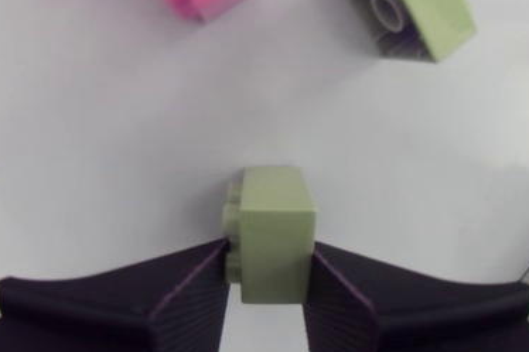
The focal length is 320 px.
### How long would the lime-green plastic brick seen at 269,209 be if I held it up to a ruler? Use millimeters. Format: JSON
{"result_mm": 43}

